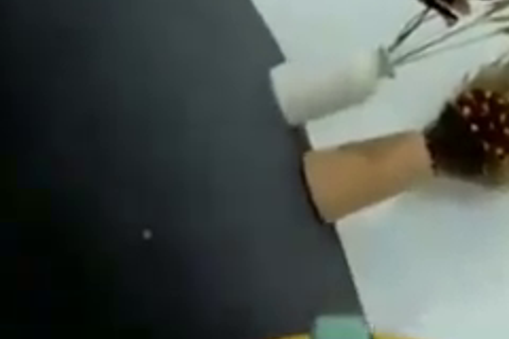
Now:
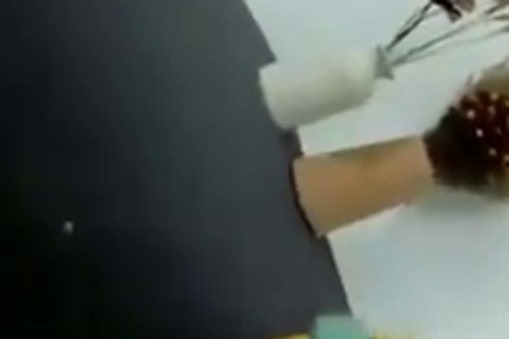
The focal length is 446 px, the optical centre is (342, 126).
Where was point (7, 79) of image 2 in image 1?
[94, 126]
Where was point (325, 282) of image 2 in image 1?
[333, 268]
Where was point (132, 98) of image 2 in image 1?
[177, 121]
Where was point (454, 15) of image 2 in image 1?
[451, 19]
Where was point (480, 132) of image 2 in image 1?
[475, 127]
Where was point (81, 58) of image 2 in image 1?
[139, 96]
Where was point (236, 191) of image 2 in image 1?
[258, 189]
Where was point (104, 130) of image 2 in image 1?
[162, 153]
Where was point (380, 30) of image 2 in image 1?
[384, 27]
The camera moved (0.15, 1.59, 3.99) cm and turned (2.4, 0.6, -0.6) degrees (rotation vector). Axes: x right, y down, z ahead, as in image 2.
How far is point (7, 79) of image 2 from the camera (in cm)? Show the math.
Same point in image 1: (94, 126)
Lens distortion: too large to triangulate
Estimated depth ≈ 8.6 cm
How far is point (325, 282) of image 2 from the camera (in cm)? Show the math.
Same point in image 1: (333, 268)
Lens distortion: too large to triangulate
Estimated depth ≈ 43.5 cm
